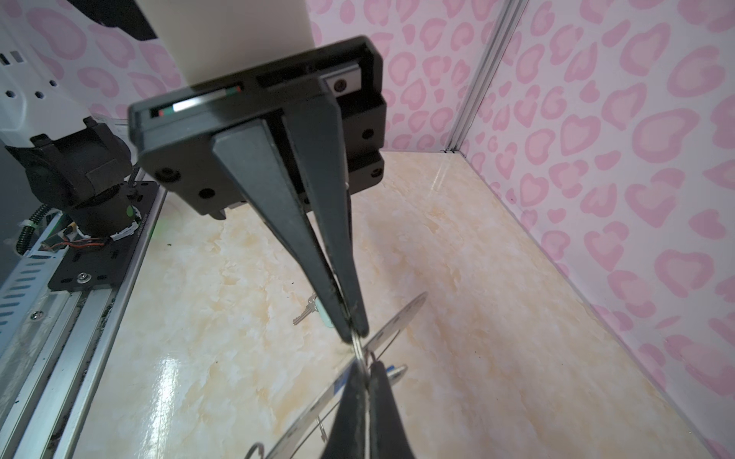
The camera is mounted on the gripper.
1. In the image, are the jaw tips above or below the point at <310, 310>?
below
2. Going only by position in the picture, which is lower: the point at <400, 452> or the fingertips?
the point at <400, 452>
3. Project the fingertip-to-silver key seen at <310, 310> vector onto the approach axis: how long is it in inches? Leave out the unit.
8
